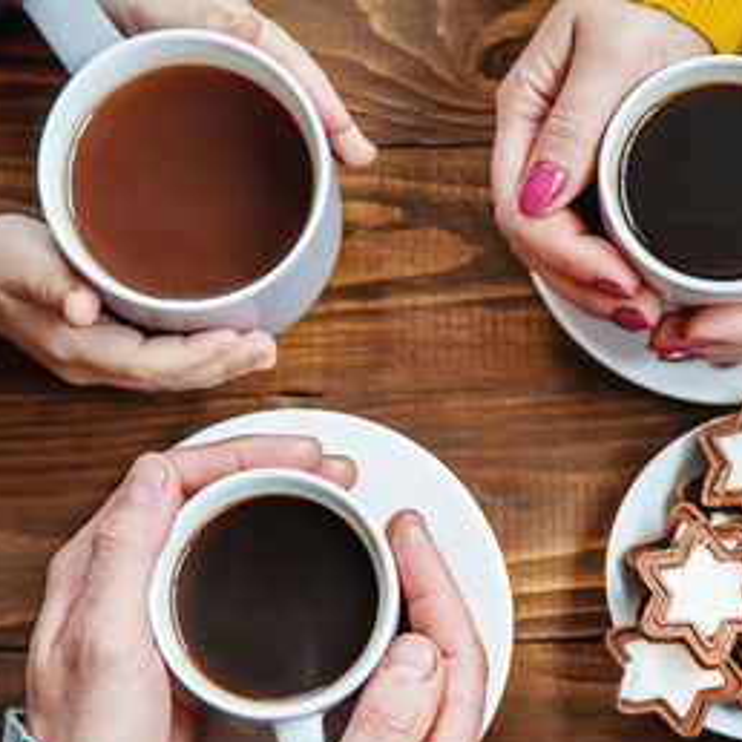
**How far into the scene is the iced cookie seen at (700, 593), counting from the camera?**
approx. 25.4 in

